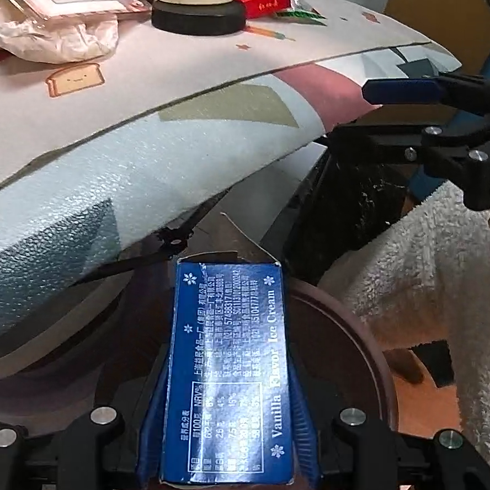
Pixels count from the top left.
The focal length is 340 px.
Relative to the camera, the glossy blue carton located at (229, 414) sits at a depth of 0.09 meters.
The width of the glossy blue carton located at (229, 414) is 0.04 meters.
